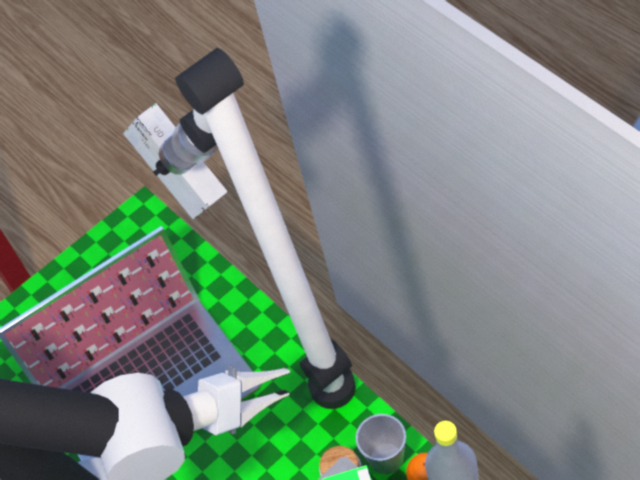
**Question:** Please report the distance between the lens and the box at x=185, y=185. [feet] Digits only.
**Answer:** 7.1

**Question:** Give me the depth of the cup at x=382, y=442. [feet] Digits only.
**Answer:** 7.3

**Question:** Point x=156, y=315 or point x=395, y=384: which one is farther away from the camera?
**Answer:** point x=395, y=384

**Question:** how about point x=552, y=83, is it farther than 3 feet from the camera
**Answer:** Yep

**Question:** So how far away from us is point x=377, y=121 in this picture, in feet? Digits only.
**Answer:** 8.0

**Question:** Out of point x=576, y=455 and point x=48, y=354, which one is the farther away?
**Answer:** point x=576, y=455

